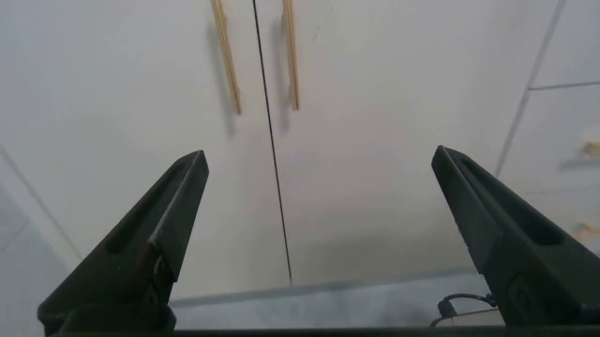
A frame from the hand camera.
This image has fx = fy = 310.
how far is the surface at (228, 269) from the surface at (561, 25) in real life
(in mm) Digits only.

714

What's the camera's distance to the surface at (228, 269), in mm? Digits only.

666

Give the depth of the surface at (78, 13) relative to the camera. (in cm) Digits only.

35.1

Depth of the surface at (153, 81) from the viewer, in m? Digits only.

0.408

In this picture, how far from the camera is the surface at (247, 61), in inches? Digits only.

16.1

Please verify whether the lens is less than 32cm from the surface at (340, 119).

No

